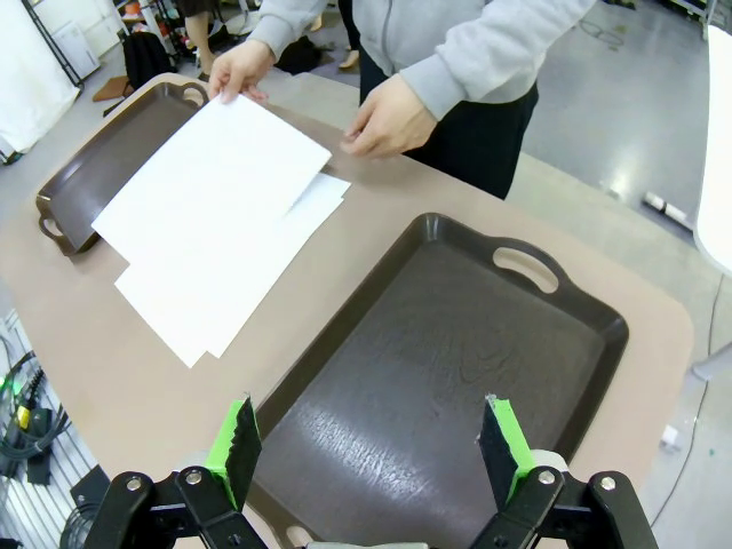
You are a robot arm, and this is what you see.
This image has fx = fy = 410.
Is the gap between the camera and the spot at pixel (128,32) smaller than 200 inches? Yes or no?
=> Yes
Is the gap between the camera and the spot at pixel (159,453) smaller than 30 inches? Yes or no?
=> Yes
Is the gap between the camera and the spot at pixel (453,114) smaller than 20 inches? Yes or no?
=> No
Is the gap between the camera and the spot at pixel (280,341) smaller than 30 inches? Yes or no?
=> Yes
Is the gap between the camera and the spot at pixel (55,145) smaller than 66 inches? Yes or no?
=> No
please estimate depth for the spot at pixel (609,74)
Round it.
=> Estimated at 206 centimetres.
